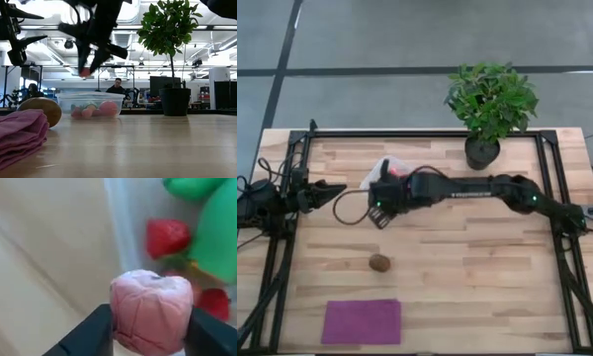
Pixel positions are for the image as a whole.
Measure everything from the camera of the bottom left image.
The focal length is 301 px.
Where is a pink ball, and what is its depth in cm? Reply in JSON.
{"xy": [151, 312], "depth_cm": 9.4}
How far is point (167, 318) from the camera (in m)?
0.09
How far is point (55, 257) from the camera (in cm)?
24.5
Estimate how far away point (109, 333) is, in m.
0.09
